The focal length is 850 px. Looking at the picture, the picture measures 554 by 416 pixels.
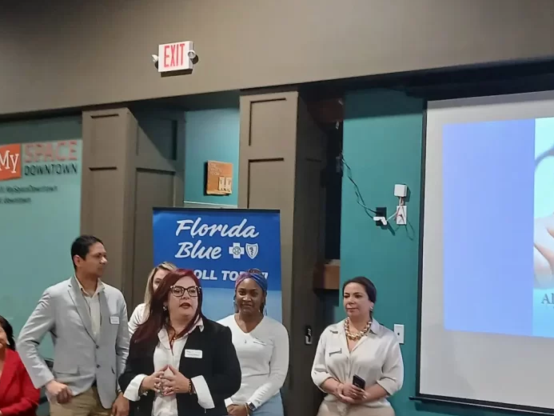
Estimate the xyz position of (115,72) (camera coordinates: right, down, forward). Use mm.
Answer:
(-1113, -934, 5830)

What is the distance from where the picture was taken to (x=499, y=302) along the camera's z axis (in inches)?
171

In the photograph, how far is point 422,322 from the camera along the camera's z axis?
456 centimetres

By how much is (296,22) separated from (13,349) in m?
2.46

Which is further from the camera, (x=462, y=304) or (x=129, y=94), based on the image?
(x=129, y=94)

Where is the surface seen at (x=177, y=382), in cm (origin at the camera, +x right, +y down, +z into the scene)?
(-45, 79, 380)

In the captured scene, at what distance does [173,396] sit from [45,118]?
3373mm

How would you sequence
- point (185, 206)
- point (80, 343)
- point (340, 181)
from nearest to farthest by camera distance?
point (80, 343) < point (340, 181) < point (185, 206)

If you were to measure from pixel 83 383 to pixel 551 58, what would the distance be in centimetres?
279

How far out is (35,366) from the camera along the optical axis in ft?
13.6

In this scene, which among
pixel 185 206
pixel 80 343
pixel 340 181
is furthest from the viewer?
pixel 185 206

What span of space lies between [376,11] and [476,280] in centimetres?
154

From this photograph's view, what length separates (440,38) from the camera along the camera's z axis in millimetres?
4436

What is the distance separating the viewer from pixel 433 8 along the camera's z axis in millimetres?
4472

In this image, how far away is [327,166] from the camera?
17.1 feet

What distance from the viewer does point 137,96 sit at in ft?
18.7

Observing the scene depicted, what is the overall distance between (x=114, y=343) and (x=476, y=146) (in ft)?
7.03

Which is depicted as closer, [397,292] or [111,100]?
[397,292]

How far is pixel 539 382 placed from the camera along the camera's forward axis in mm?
4206

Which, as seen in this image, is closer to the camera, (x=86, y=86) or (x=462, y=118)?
(x=462, y=118)

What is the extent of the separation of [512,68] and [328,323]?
5.91ft

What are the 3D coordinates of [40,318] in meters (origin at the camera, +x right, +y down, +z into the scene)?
(-1.20, 0.56, 4.21)

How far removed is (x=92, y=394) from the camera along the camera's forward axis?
13.9 feet
